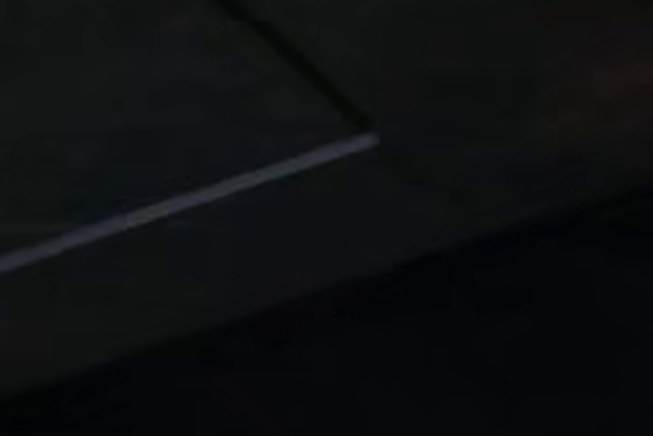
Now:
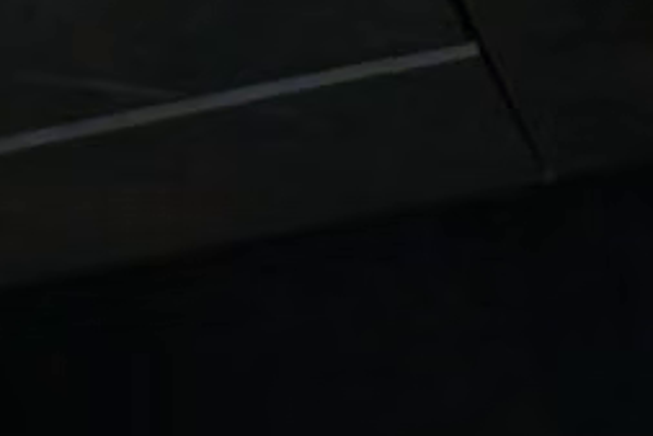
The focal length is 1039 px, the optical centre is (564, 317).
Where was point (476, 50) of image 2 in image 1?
[375, 139]
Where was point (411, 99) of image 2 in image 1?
[321, 191]
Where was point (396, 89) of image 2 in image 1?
[302, 185]
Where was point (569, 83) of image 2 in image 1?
[475, 153]
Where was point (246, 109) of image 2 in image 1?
[157, 225]
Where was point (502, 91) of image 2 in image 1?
[410, 169]
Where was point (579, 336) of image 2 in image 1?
[536, 382]
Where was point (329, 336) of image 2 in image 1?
[289, 414]
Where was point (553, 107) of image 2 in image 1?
[466, 174]
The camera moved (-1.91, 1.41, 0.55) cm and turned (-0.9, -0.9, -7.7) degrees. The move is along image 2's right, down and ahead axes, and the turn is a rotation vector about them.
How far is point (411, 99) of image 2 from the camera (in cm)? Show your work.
Match in image 1: (321, 191)
Lens distortion: small
Without the rotation = (321, 191) rotated by (0.9, 0.9, 7.7) degrees = (358, 145)
Disparity in x = 358 - 411 = -53 px
Pixels from centre = 358 - 564 = -206 px
Depth = (focal length * move right - pixels from centre * move ahead) / disparity = (1039 * (-1.91) - (-206) * 0.55) / (-53) = (-1984.49 - (-113.3)) / (-53) = -1871.19 / (-53) = 35.3 cm
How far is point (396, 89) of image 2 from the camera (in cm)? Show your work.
Match in image 1: (302, 185)
Lens distortion: small
Without the rotation = (302, 185) rotated by (0.9, 0.9, 7.7) degrees = (340, 136)
Disparity in x = 340 - 396 = -56 px
Pixels from centre = 340 - 564 = -224 px
Depth = (focal length * move right - pixels from centre * move ahead) / disparity = (1039 * (-1.91) - (-224) * 0.55) / (-56) = (-1984.49 - (-123.2)) / (-56) = -1861.29 / (-56) = 33.2 cm
